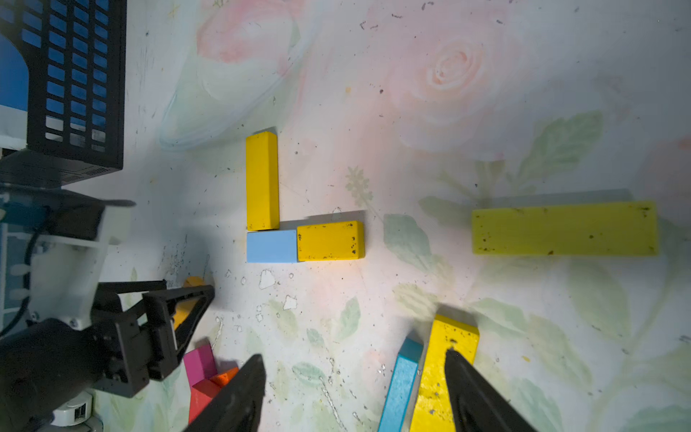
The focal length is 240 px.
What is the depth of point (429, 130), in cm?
19.3
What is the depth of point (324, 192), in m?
0.228
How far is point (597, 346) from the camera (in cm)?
14.9
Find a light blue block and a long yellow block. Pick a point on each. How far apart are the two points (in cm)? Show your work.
Light blue block: at (272, 246), depth ≈ 23.0 cm
Long yellow block: at (262, 143), depth ≈ 24.1 cm
Gap across the image ≈ 9.6 cm
Depth gap = 24.1 − 23.0 = 1.1 cm
Straight-line distance = √(gap across the image² + depth gap²) = √(9.6² + 1.1²) = 9.7 cm
